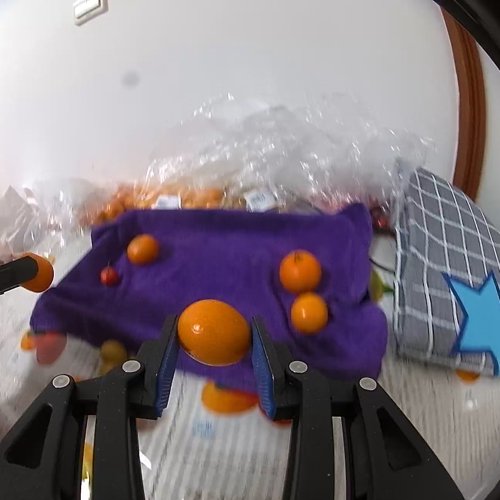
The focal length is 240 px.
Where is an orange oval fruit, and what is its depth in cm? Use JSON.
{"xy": [213, 332], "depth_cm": 9.9}
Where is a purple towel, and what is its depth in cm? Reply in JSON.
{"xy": [224, 255], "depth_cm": 29.6}
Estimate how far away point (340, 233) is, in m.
0.263
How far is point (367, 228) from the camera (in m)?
0.251
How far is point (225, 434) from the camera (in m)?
0.139
